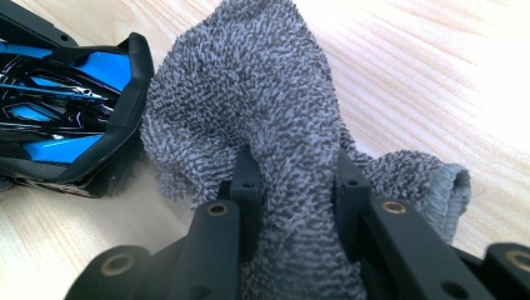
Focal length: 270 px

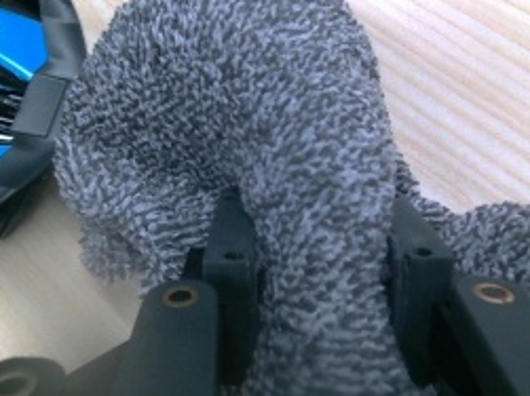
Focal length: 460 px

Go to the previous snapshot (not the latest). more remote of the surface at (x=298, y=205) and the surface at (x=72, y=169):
the surface at (x=72, y=169)
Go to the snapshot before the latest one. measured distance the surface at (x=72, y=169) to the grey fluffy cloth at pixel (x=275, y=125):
8 cm
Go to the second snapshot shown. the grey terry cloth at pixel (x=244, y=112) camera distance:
9 cm
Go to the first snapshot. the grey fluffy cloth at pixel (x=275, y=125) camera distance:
8 cm
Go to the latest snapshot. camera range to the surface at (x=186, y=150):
10 cm
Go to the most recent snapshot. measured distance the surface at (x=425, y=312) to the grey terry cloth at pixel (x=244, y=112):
5 cm
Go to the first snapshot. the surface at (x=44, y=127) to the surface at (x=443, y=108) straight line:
18 cm
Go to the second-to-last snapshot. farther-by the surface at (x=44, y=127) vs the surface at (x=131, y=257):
5 cm
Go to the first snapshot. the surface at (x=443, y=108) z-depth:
13 cm
